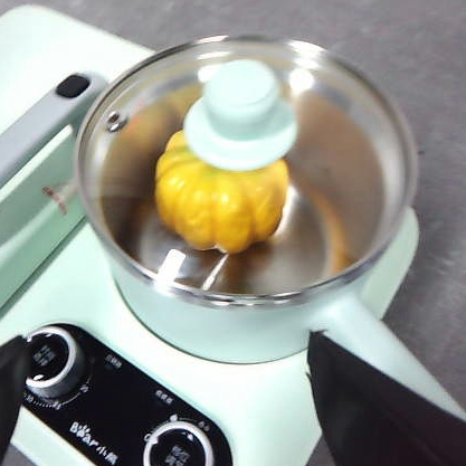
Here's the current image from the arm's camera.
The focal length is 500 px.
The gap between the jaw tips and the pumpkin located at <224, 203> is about 16.0 cm.
